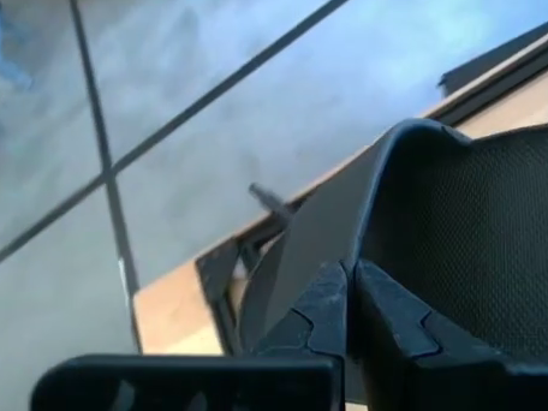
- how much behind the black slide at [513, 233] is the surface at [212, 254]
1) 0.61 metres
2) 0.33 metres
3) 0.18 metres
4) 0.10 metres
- 2)
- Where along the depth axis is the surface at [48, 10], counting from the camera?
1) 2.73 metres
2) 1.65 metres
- 1)
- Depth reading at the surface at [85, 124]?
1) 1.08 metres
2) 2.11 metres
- 2)
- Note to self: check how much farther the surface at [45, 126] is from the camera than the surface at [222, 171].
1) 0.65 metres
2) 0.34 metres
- 1)
